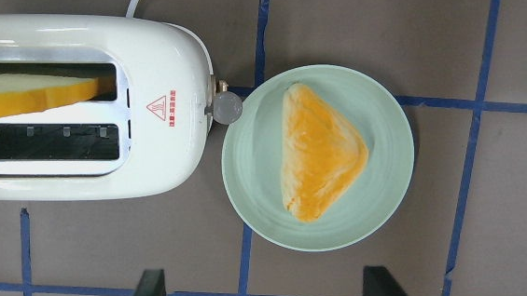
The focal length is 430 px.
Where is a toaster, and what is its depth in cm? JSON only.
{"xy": [130, 142], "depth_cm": 30.5}
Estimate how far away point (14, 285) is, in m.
0.490
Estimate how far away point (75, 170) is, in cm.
30.9
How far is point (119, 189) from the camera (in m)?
0.310
